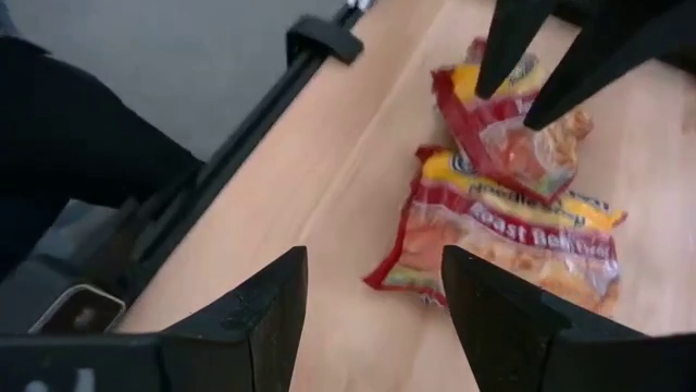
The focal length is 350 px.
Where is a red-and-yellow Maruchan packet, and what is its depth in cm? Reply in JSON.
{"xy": [549, 245], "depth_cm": 18.7}
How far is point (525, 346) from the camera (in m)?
0.066
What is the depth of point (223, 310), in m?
0.064
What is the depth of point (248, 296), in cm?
7.1
